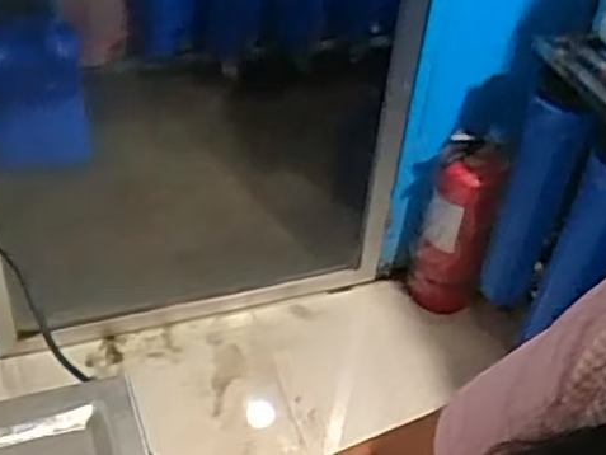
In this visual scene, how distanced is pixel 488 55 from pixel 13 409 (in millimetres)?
1359

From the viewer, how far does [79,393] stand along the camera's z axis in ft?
2.112

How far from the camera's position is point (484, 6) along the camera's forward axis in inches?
64.74

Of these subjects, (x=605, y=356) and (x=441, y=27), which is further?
(x=441, y=27)

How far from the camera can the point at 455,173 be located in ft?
5.966

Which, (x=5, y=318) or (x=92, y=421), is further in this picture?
(x=5, y=318)

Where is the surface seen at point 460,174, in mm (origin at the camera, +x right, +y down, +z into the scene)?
(344, -115, 1816)

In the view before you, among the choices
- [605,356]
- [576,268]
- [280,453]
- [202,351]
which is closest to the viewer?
[605,356]

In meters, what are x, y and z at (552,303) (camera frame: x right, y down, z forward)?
(0.451, 0.137, 1.511)

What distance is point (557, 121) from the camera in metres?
1.593

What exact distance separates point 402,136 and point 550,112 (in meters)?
0.349

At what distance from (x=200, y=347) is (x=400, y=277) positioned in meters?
0.523

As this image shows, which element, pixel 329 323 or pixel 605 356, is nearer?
pixel 605 356

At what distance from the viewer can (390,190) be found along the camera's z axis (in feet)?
6.229

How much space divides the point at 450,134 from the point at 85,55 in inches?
43.46

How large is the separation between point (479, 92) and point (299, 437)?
828 millimetres

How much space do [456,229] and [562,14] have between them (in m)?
0.547

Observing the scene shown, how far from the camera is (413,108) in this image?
5.811 feet

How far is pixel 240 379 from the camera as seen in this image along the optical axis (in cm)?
179.4

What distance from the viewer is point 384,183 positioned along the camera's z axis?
6.231ft

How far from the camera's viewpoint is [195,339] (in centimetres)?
184.4

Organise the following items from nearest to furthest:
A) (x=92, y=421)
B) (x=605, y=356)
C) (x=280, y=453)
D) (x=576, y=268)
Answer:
1. (x=605, y=356)
2. (x=92, y=421)
3. (x=576, y=268)
4. (x=280, y=453)

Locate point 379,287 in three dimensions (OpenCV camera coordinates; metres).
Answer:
(0.187, 0.148, 2.032)
